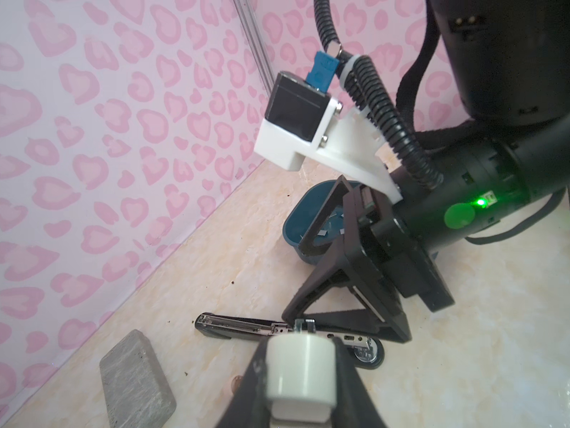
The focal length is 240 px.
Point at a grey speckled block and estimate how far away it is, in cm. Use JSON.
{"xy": [138, 396], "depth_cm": 32.5}
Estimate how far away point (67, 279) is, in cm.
47.8
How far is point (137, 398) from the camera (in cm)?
32.3
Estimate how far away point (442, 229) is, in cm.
13.3
